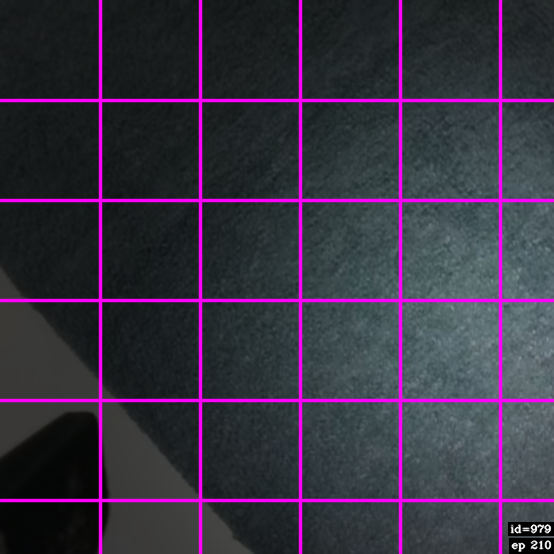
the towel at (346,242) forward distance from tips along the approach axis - 0.09 m.
